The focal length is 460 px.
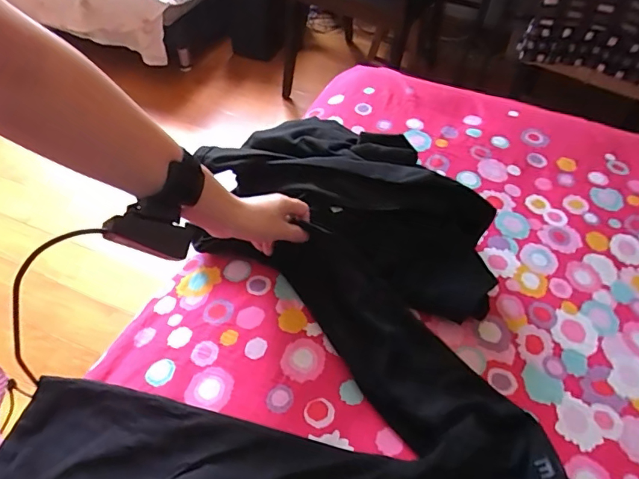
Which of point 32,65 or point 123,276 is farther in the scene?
point 123,276

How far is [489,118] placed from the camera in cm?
84.4

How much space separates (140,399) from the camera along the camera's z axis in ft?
1.549

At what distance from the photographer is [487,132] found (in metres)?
0.813

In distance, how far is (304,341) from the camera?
0.530 metres

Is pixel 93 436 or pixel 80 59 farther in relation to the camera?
pixel 93 436

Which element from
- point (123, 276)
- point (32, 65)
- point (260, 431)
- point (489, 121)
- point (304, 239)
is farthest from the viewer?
point (123, 276)

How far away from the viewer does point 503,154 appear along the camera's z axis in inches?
30.43

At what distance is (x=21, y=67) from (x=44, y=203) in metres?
1.510

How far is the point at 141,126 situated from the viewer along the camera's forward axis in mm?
363

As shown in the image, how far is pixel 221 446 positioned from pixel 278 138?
15.60 inches

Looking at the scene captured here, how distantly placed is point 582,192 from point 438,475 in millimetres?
520

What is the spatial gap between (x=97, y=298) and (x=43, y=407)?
34.08 inches

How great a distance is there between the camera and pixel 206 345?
0.518 metres

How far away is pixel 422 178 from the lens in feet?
1.869

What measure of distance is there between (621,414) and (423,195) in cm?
32.3

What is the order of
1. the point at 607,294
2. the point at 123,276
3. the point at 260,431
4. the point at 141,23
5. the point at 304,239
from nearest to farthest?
1. the point at 260,431
2. the point at 304,239
3. the point at 607,294
4. the point at 123,276
5. the point at 141,23

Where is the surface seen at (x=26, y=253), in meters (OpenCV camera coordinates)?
(-0.876, 0.041, 1.386)

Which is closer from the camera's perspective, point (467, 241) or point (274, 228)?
point (274, 228)

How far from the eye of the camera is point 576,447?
0.476m

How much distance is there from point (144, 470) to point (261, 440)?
4.39 inches

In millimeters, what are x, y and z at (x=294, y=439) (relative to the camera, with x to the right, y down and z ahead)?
(-24, 197, 455)

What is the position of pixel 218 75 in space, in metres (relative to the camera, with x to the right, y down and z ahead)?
(-0.413, -0.670, 1.892)
